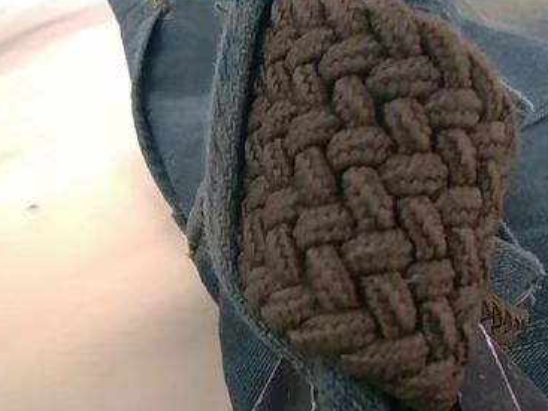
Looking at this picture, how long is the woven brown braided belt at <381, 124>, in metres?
I make the woven brown braided belt at <381, 124> about 0.042 m.

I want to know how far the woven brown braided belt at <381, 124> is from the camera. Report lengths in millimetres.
Estimated at 66 mm.

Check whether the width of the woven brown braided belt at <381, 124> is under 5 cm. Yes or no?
yes

